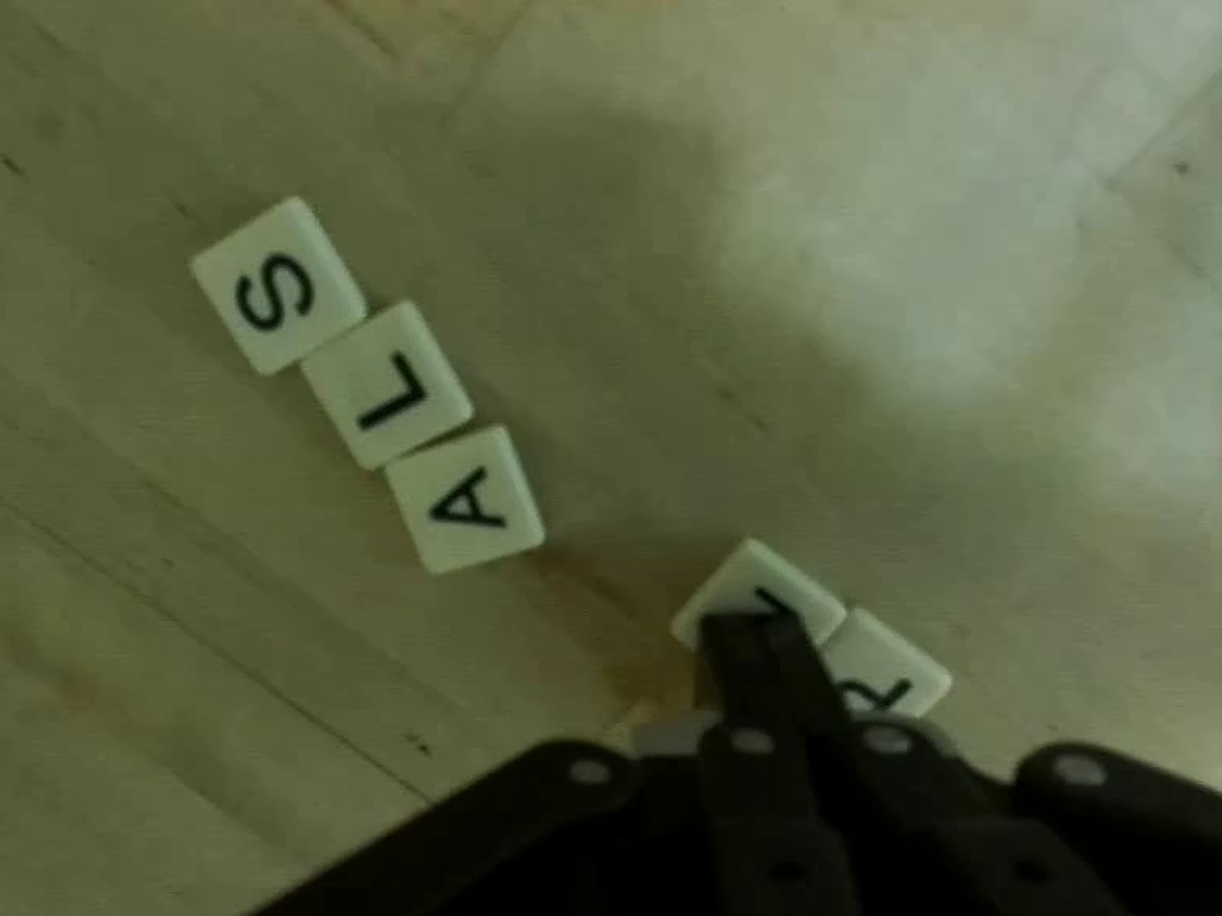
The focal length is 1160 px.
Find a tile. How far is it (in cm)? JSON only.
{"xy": [276, 279], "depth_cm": 16.0}
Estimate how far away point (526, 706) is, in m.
0.19
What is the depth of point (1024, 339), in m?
0.15
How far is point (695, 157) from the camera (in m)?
0.15
